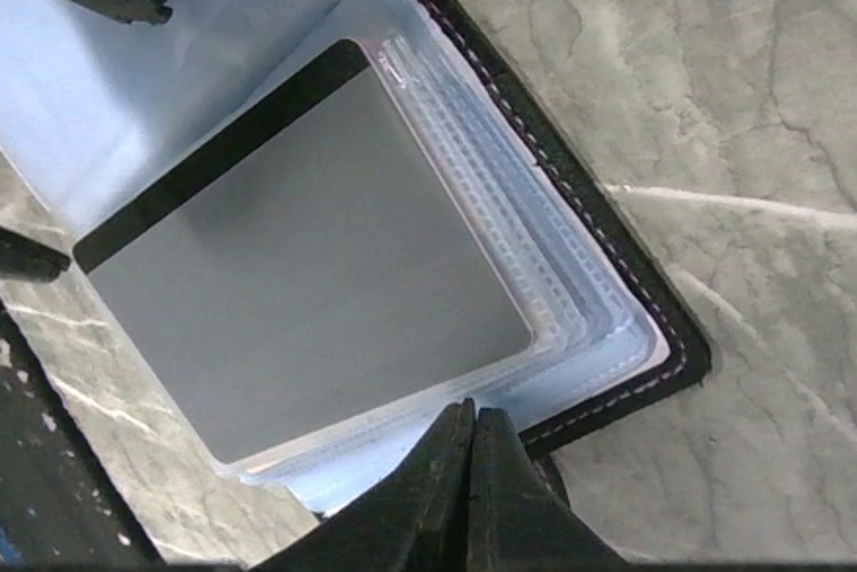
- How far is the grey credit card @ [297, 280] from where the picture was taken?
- 15.0 centimeters.
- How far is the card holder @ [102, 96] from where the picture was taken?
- 15.1 centimeters.
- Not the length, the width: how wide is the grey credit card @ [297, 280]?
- 5.5 centimeters.
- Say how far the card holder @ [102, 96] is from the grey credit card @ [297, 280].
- 4.9 centimeters.
